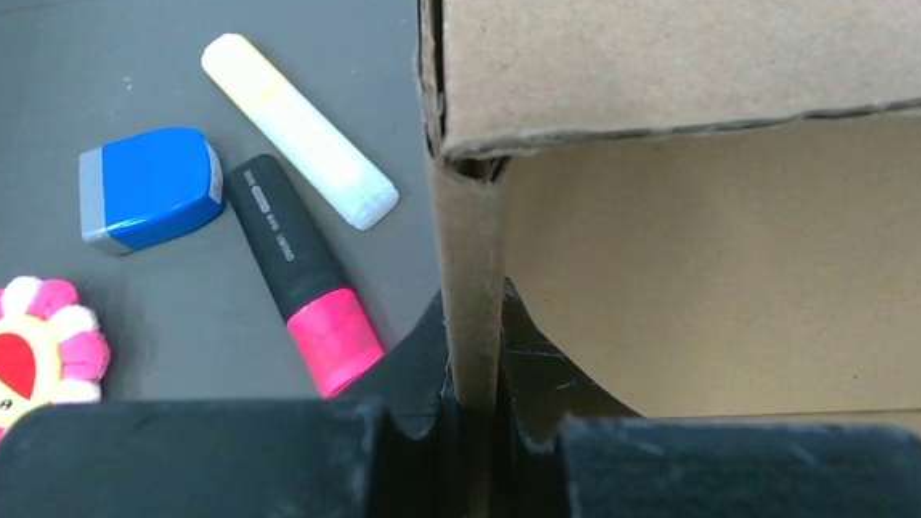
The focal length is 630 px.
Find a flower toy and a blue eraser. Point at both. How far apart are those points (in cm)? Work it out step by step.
Flower toy: pixel (21, 366), depth ~ 22.3 cm
Blue eraser: pixel (148, 188), depth ~ 24.8 cm
Offset in the image plane ~ 7.3 cm
Depth offset = 24.8 - 22.3 = 2.5 cm
Straight-line distance = sqrt(offset in the image plane**2 + depth offset**2) = sqrt(7.3**2 + 2.5**2) = 7.7 cm
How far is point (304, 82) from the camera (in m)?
0.287
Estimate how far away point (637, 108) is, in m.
0.061
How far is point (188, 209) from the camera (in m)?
0.248
